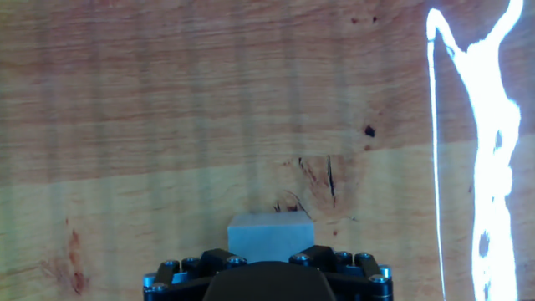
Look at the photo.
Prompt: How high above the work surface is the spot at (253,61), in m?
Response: About 0.000 meters.

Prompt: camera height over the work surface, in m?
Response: About 0.312 meters.

